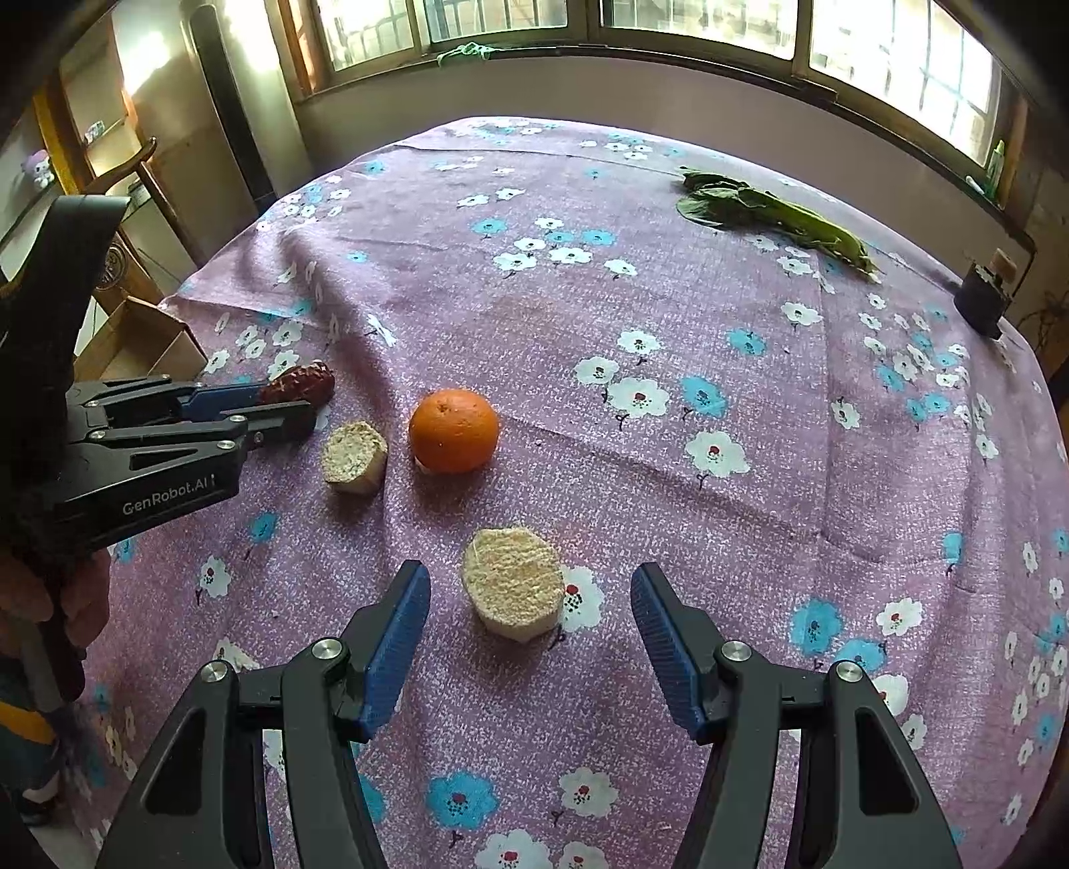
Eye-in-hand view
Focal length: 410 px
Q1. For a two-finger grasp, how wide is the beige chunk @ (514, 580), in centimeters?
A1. 3 cm

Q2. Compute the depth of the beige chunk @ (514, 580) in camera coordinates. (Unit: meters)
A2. 0.12 m

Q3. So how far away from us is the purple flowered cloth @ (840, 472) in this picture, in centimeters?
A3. 15 cm

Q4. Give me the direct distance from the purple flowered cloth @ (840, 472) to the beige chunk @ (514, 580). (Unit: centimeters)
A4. 15 cm

